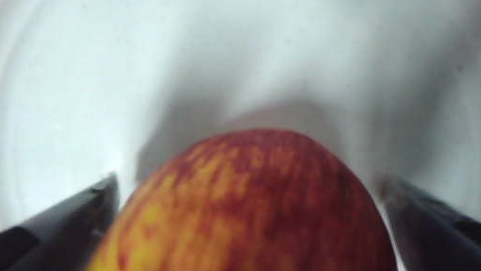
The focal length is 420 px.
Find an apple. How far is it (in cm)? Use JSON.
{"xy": [247, 229], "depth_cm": 7.8}
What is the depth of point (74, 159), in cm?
12.9
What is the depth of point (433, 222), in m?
0.10
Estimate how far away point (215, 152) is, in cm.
9.7
